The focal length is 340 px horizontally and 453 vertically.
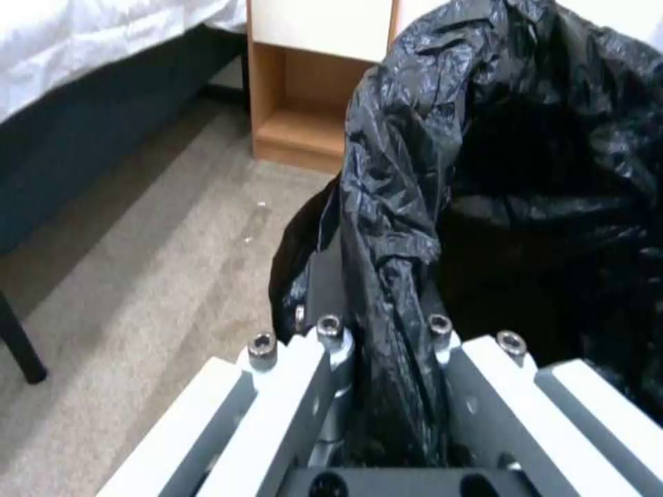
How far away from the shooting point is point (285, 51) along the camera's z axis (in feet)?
3.94

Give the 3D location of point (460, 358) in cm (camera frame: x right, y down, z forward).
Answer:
(3.3, 2.1, 8.6)

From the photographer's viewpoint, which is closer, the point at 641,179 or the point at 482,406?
the point at 482,406

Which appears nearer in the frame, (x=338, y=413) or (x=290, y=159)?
(x=338, y=413)

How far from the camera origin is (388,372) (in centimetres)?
8.7

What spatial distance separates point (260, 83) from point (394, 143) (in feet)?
3.27

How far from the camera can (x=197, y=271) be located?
0.76 m

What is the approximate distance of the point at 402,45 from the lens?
0.430ft

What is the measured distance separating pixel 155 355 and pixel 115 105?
0.36 meters

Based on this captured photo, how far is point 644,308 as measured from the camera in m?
0.17

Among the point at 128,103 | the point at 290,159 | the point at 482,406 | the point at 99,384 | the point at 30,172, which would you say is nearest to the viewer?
the point at 482,406

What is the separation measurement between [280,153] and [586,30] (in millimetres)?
979

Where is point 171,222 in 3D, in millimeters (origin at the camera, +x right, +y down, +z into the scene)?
(-407, -46, 858)

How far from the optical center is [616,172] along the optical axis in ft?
0.50

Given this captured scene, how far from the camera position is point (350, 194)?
0.11 m

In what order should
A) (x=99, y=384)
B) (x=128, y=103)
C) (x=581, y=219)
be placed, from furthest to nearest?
1. (x=128, y=103)
2. (x=99, y=384)
3. (x=581, y=219)

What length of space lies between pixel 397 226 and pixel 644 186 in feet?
0.42

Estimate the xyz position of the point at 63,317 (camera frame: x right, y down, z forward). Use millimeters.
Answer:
(-519, 104, 648)

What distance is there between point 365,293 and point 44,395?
27.08 inches

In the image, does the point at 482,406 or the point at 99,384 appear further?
the point at 99,384

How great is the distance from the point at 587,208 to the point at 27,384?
0.77 meters

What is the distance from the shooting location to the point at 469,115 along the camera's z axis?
5.36 inches

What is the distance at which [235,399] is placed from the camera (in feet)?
0.26
